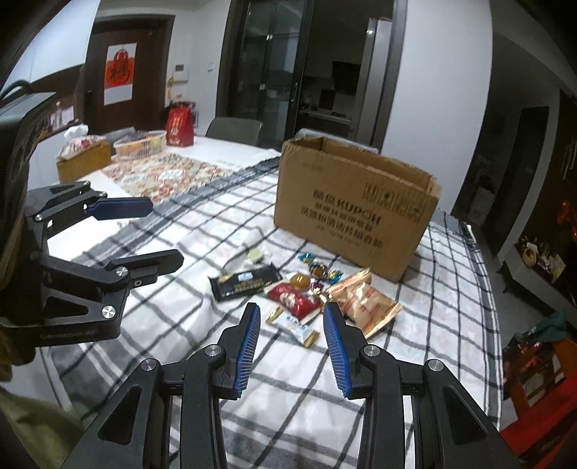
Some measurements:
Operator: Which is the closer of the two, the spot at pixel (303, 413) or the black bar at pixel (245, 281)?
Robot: The spot at pixel (303, 413)
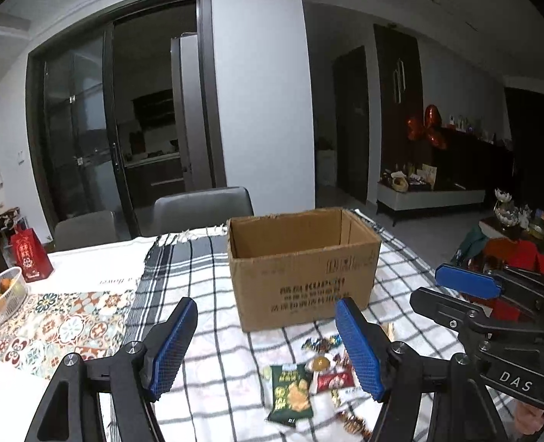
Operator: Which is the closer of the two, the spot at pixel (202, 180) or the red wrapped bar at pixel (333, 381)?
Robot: The red wrapped bar at pixel (333, 381)
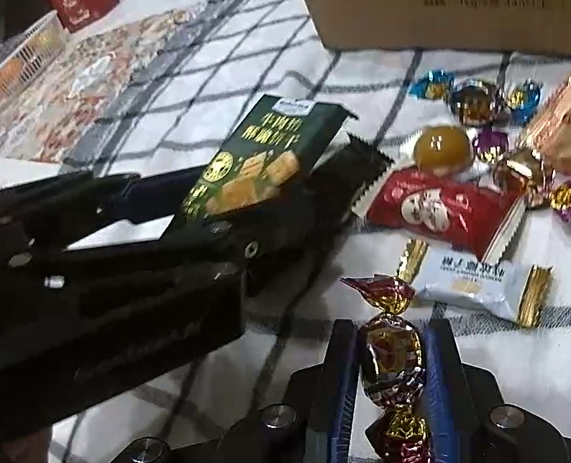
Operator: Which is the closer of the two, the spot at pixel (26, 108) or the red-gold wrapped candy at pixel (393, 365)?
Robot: The red-gold wrapped candy at pixel (393, 365)
